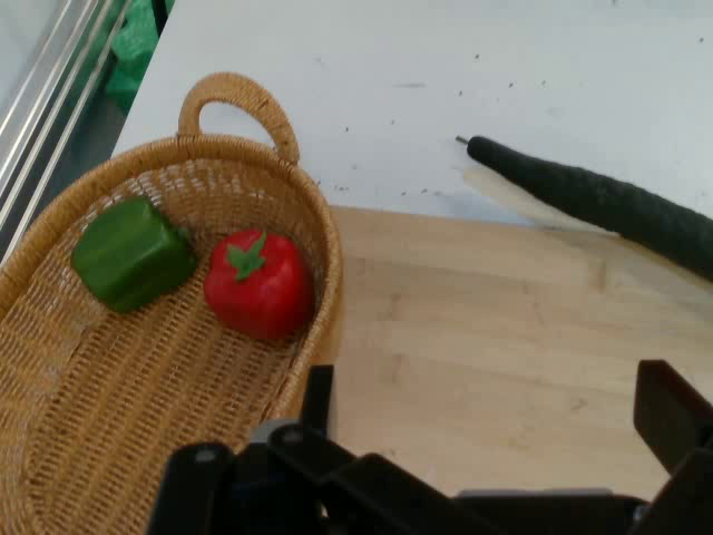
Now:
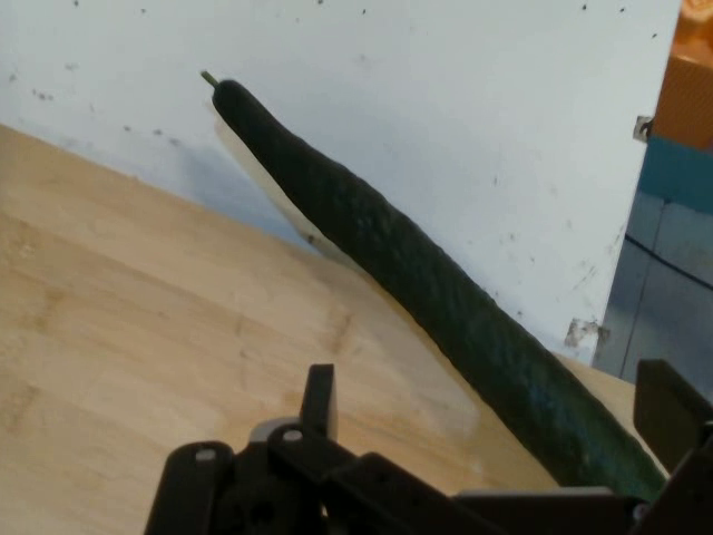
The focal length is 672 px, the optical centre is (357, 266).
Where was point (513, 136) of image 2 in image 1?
[679, 130]
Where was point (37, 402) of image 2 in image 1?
[404, 363]
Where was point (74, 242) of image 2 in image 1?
[397, 262]
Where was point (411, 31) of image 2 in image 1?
[580, 86]
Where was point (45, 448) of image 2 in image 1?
[418, 389]
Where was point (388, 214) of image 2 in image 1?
[616, 183]
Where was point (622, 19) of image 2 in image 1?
out of view
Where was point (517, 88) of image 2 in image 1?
[671, 100]
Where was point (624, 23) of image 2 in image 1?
out of view
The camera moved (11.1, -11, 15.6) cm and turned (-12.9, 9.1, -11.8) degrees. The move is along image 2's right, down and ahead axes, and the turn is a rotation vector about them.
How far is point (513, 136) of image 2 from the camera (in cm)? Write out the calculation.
In image 1: (679, 130)
Lens distortion: small
Corrected for the turn = (679, 130) rotated by (12.9, -9.1, 11.8) degrees = (607, 38)
Disparity in y = 38 - 136 = -98 px
Pixels from centre = 38 - 266 = -228 px
Depth = (focal length * move down - pixels from centre * move ahead) / disparity = (672 * (-11) - (-228) * 15.6) / (-98) = (-7392 - (-3556.8)) / (-98) = -3835.2 / (-98) = 39.1 cm
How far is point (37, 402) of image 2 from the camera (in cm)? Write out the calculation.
In image 1: (404, 363)
Lens distortion: small
Corrected for the turn = (404, 363) rotated by (12.9, -9.1, 11.8) degrees = (292, 208)
Disparity in x = 292 - 37 = 255 px
Pixels from centre = 292 - 357 = -65 px
Depth = (focal length * move right - pixels from centre * move ahead) / disparity = (672 * 11.1 - (-65) * 15.6) / 255 = (7459.2 - (-1014)) / 255 = 8473.2 / 255 = 33.2 cm
